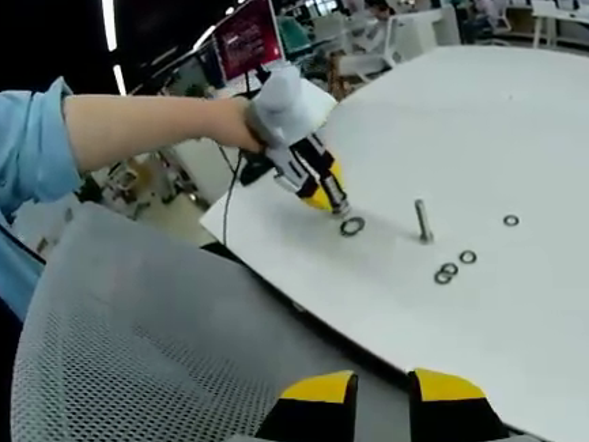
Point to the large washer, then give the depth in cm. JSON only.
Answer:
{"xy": [352, 227], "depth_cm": 38.9}

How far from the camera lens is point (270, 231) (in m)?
0.48

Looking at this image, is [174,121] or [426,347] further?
[174,121]

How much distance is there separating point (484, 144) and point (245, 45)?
2.527 feet

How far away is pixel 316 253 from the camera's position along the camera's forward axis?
0.39 meters

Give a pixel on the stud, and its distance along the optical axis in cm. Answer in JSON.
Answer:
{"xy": [423, 221], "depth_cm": 28.9}

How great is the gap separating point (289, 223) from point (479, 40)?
4.41 m

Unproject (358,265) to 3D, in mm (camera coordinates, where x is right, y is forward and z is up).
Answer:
(76, 334, -54)

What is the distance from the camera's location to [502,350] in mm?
179

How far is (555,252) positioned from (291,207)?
0.41 m

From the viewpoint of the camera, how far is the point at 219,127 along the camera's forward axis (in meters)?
0.32

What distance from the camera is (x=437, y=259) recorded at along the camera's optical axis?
28.4 cm

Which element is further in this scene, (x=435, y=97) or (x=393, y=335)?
(x=435, y=97)

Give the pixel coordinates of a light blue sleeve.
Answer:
(3, 157)

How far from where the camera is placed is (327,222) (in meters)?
0.42

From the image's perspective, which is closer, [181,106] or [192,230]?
[181,106]

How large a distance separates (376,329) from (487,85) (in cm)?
66.8

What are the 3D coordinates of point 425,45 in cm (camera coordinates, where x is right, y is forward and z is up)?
(155.5, 302.9, 240.7)

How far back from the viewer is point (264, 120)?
0.28m

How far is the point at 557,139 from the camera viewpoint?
311 millimetres
